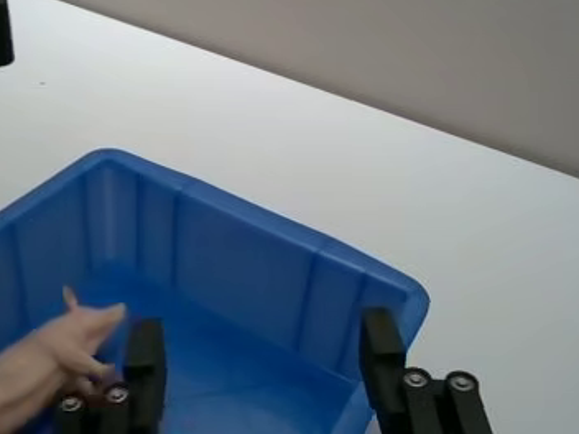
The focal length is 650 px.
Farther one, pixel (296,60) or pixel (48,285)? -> pixel (296,60)
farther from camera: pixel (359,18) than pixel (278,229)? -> yes
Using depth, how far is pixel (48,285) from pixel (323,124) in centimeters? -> 26.5 centimeters
